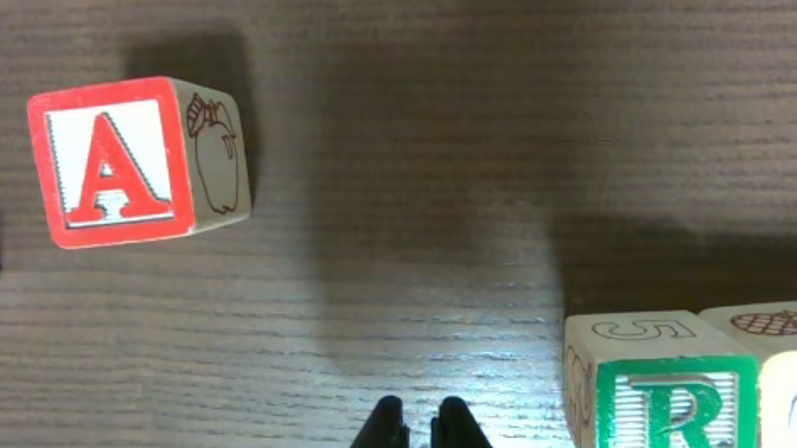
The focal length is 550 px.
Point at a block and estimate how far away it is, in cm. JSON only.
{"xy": [139, 152], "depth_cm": 10.2}
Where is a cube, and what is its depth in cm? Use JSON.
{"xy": [659, 376], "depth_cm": 10.1}
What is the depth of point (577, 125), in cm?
12.6
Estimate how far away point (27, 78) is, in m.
0.133
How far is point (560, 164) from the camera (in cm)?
12.7
